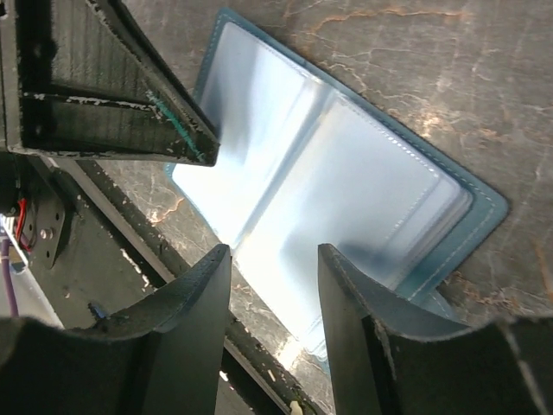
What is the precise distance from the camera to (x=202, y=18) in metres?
0.210

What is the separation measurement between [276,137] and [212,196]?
0.174 ft

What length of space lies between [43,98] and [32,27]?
0.024m

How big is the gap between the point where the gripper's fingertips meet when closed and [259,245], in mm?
37

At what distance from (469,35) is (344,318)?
0.363ft

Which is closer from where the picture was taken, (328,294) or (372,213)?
(328,294)

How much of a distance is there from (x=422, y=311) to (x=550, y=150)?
0.262ft

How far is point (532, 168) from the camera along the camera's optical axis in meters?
0.123

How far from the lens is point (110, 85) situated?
15.0cm

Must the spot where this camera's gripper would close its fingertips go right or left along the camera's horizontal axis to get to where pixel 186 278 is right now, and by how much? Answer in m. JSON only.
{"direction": "left", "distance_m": 0.024}

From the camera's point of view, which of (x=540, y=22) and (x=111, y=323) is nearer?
(x=111, y=323)

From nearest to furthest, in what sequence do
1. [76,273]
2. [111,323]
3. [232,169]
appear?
1. [111,323]
2. [232,169]
3. [76,273]

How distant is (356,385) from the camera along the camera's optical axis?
0.248ft

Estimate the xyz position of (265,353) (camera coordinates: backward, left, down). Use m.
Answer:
(-0.200, 0.006, 0.078)

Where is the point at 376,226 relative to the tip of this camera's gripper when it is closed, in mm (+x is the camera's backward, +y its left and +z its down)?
(-1, -41, -10)

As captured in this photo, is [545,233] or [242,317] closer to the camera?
[545,233]

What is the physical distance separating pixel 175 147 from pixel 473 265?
13.2cm

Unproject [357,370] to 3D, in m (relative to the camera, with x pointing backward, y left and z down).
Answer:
(-0.075, -0.016, 0.033)

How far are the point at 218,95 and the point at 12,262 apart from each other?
1.081 ft

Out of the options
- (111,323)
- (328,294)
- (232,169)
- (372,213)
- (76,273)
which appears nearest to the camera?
(111,323)

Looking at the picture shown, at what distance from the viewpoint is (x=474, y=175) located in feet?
0.437

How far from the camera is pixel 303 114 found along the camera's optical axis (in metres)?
0.164

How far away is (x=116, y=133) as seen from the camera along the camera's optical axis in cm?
16.0

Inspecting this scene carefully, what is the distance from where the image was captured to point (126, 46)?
141 mm

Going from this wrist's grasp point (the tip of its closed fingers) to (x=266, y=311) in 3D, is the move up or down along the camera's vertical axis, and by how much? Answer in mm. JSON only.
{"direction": "down", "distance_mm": 37}

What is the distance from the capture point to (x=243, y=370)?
217 millimetres

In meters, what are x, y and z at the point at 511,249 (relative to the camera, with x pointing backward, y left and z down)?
(-0.127, -0.081, 0.014)
